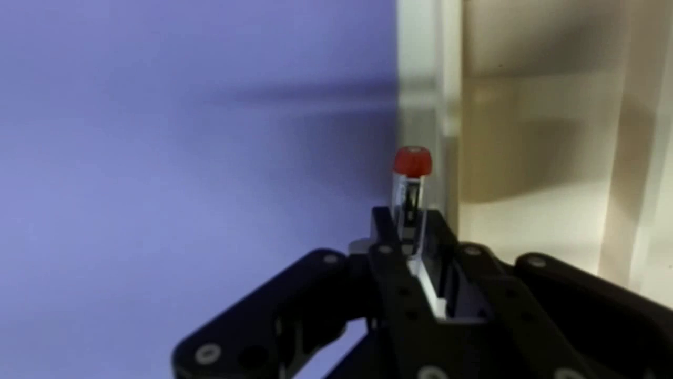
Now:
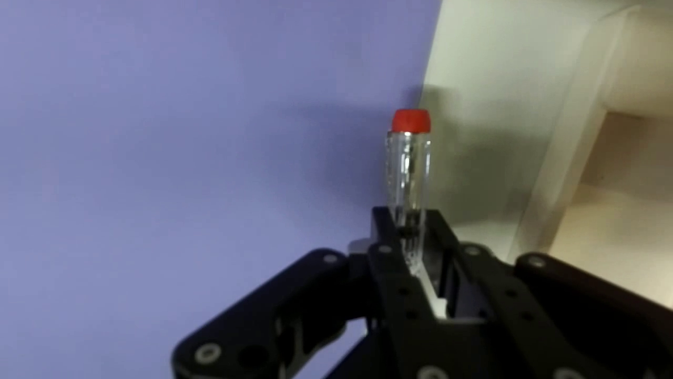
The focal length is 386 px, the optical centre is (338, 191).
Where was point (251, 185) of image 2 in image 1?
[247, 140]
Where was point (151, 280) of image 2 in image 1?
[171, 268]
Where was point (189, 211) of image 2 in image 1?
[191, 185]
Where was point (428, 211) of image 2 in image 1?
on the gripper
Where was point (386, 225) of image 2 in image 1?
on the gripper
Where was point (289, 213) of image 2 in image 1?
[294, 160]
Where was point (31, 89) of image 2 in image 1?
out of view
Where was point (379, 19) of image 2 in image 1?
out of view
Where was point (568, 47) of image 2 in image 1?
out of view
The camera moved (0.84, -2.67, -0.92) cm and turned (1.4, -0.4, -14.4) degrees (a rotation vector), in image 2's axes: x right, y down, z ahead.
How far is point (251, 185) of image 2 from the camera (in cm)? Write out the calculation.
In image 1: (247, 140)
Lens distortion: small
Corrected for the turn = (247, 140) rotated by (-1.4, 0.4, 14.4) degrees = (264, 129)
Parallax in y = 129 - 185 = -56 px
Pixels from centre = 129 - 191 = -62 px
Depth = (focal length · move down - pixels from centre · move ahead) / parallax = (386 · (-2.67) - (-62) · (-0.92)) / (-56) = (-1030.62 - 57.04) / (-56) = -1087.66 / (-56) = 19.4 cm
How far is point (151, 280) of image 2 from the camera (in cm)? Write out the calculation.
In image 1: (171, 268)
Lens distortion: small
Corrected for the turn = (171, 268) rotated by (-1.4, 0.4, 14.4) degrees = (158, 234)
Parallax in y = 234 - 280 = -46 px
Pixels from centre = 234 - 191 = 43 px
Depth = (focal length · move down - pixels from centre · move ahead) / parallax = (386 · (-2.67) - 43 · (-0.92)) / (-46) = (-1030.62 - (-39.56)) / (-46) = -991.06 / (-46) = 21.5 cm
